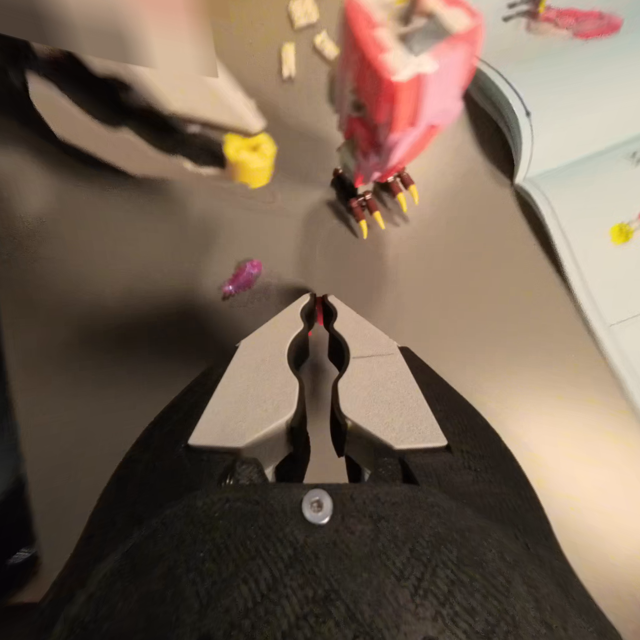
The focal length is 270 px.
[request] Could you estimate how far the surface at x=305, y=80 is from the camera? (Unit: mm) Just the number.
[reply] 181
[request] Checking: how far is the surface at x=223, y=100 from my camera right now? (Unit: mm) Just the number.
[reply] 80
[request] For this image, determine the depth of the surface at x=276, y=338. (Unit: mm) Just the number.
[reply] 101
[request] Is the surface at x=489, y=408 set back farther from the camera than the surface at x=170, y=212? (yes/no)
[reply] No
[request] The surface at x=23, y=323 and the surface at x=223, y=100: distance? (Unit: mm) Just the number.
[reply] 194
